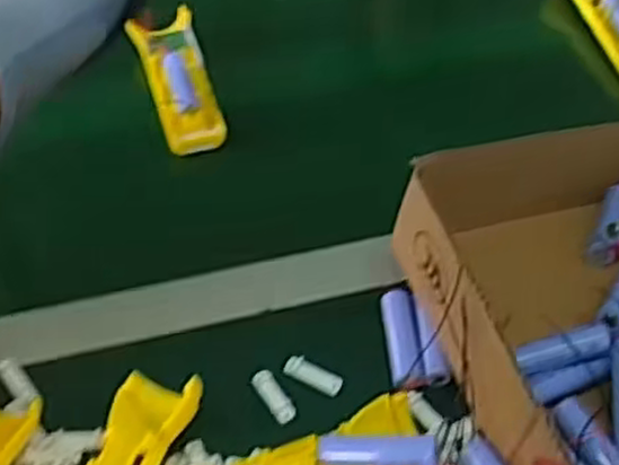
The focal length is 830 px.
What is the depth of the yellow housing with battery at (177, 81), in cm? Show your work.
Edge pixels: (176, 8), (221, 147)
Real span ≈ 11.9 cm
Span in pixels = √((221 - 176)² + (147 - 8)²) = 146 px
Distance = focal length · real span / span in pixels = 830 · 11.9 / 146 = 67.7 cm
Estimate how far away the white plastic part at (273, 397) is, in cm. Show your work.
Edge pixels: (257, 372), (291, 421)
Real span ≈ 3.7 cm
Span in pixels = √((291 - 257)² + (421 - 372)²) = 60 px
Distance = focal length · real span / span in pixels = 830 · 3.7 / 60 = 51.2 cm
